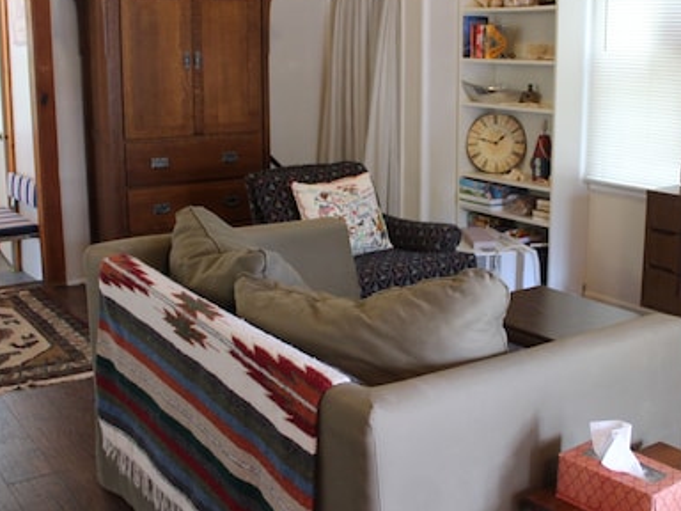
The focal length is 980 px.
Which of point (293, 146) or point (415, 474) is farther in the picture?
point (293, 146)

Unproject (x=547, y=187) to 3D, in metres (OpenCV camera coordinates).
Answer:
(1.06, -0.35, 4.97)

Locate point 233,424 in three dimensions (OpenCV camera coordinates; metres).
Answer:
(-0.23, 0.37, 2.21)

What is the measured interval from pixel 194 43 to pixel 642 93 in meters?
2.31

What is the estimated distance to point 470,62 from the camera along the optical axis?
5262 mm

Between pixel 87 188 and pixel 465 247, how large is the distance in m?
2.20

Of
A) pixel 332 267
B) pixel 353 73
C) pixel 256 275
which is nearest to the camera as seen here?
pixel 256 275

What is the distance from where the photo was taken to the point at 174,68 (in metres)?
5.12

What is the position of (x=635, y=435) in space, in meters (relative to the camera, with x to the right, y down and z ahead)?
(0.68, 0.41, 2.23)

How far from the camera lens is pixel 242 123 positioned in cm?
537

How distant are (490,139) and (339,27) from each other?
121 centimetres

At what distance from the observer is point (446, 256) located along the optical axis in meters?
4.47

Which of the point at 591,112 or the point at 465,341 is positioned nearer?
the point at 465,341

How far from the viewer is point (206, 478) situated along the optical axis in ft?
7.76

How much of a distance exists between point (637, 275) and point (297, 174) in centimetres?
177

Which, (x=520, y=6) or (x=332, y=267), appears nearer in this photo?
(x=332, y=267)

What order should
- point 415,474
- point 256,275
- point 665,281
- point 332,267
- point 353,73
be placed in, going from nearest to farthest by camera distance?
point 415,474 → point 256,275 → point 332,267 → point 665,281 → point 353,73

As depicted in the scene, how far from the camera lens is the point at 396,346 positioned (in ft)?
6.76

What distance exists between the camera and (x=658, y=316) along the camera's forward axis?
2.33 m

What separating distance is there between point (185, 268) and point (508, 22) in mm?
3105

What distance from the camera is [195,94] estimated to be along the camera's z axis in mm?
5201

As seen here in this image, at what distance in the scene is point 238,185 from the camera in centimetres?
544

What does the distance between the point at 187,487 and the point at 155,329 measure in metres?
0.40
